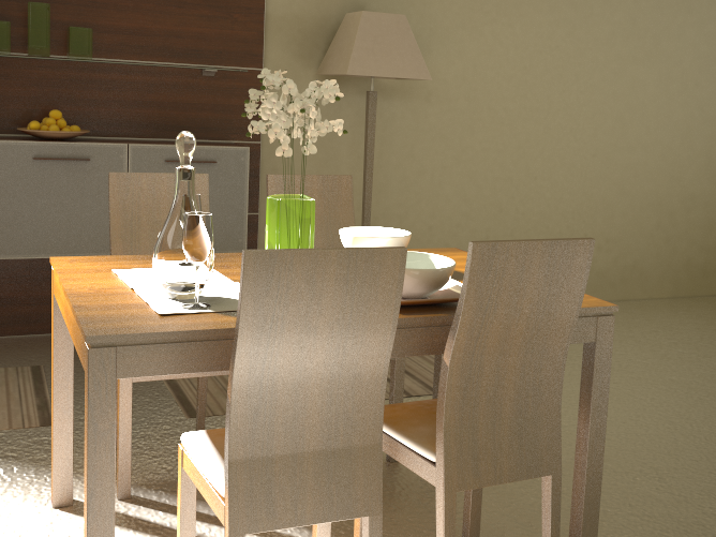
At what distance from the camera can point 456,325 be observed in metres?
2.24

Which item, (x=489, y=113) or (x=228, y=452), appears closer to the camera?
(x=228, y=452)

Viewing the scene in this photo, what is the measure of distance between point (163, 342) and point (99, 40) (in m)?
3.23

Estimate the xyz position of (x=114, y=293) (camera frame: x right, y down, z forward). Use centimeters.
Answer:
(-63, 6, 254)

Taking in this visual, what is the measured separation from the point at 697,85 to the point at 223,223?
3565 millimetres

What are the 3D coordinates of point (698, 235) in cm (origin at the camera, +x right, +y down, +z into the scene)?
(247, -24, 673)

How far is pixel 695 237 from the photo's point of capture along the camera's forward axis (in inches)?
265

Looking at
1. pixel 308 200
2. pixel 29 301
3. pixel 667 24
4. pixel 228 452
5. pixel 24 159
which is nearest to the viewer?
pixel 228 452

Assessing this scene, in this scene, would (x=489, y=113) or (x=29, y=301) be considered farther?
(x=489, y=113)

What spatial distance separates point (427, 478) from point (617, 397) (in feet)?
7.43

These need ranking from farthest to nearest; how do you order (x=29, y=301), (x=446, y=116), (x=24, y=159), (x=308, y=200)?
(x=446, y=116), (x=29, y=301), (x=24, y=159), (x=308, y=200)

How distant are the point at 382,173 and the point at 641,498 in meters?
2.94

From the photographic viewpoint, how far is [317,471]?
214 centimetres

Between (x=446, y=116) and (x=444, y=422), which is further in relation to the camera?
(x=446, y=116)

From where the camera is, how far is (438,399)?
2.32 meters

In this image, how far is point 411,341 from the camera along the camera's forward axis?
2407 mm

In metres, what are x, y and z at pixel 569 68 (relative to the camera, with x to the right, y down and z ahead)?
(1.38, -1.31, 6.08)

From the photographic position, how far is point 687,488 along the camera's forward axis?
11.1 ft

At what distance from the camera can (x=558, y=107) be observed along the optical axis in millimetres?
6104

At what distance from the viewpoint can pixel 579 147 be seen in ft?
20.4

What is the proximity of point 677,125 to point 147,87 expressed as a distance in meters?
3.63

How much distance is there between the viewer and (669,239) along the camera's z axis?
21.8ft

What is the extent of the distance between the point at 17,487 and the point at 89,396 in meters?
1.31
